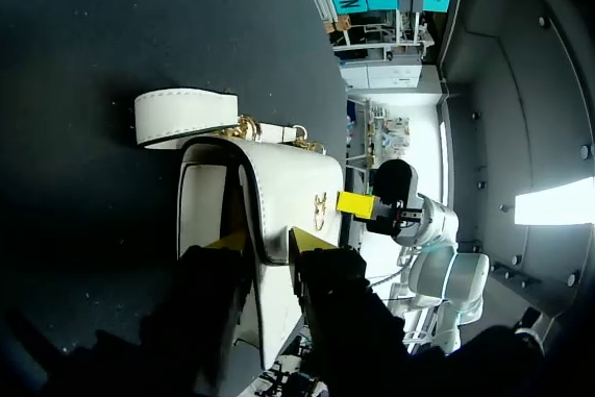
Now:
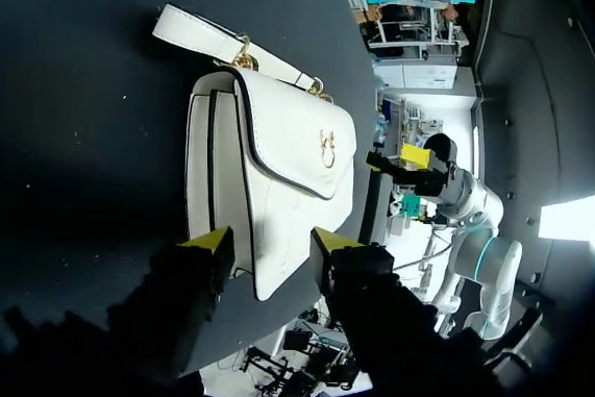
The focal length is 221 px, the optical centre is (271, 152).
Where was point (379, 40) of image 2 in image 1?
[343, 43]
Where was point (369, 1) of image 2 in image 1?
[339, 12]
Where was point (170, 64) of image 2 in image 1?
[162, 183]
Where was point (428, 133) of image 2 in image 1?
[394, 132]
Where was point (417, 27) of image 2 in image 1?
[381, 29]
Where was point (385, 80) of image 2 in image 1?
[348, 82]
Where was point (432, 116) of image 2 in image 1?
[398, 114]
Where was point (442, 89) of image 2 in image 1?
[407, 87]
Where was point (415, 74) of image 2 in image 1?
[379, 75]
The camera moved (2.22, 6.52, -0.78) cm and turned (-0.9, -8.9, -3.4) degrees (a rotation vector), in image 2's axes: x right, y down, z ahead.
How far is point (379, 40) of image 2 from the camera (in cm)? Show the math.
Same point in image 1: (343, 43)
Lens distortion: too large to triangulate
Estimated depth: about 309.9 cm
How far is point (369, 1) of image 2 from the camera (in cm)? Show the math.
Same point in image 1: (339, 12)
Lens distortion: too large to triangulate
Estimated depth: about 78.9 cm
